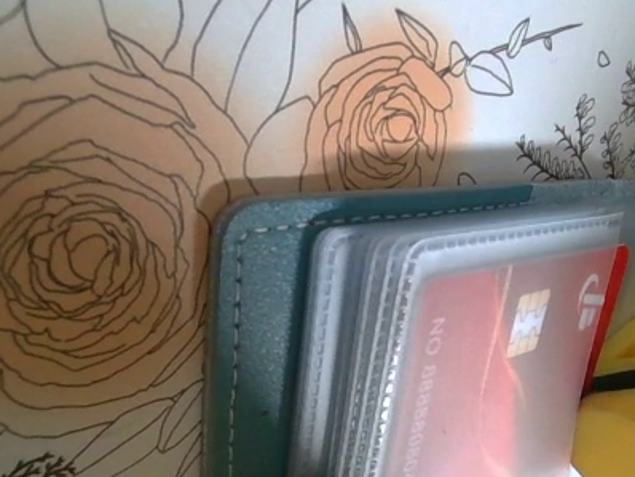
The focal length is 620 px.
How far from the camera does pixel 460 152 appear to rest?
0.098m

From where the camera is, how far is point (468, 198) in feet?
0.324

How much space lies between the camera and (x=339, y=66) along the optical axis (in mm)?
79

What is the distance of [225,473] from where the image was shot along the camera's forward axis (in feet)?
0.275

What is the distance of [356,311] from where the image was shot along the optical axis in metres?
0.081

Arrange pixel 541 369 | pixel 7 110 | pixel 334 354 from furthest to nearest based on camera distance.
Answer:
pixel 541 369 > pixel 334 354 > pixel 7 110

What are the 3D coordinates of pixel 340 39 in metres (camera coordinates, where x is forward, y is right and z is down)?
(0.078, 0.003, -0.024)

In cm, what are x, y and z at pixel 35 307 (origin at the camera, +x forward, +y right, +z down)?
(6.4, -3.0, 0.7)

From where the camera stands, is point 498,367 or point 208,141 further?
point 498,367

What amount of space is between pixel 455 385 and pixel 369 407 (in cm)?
1.6

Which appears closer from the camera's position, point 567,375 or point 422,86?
point 422,86

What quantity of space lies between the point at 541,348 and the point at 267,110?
0.063 metres

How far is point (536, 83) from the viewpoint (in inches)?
4.10

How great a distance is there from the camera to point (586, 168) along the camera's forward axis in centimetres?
12.1

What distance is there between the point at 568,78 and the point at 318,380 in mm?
68

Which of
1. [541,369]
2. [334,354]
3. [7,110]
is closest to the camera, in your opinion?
[7,110]

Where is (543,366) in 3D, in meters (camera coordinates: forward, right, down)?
(0.106, 0.039, 0.022)

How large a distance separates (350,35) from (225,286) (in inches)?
1.36

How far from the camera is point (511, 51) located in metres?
0.098

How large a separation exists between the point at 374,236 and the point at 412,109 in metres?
0.021

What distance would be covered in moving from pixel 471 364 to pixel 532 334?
1.4cm

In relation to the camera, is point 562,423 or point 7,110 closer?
point 7,110

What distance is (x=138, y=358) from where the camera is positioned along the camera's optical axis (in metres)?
0.073
